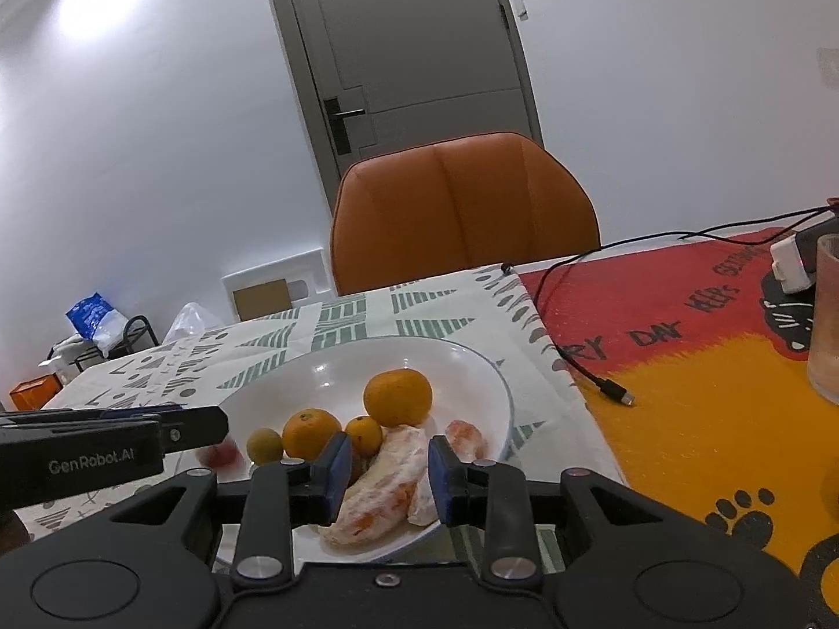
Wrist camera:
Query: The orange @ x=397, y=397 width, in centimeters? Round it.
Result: About 4 centimeters.
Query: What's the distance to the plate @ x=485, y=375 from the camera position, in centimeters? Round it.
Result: About 26 centimeters.
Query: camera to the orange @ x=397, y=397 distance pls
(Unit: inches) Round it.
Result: About 10 inches.
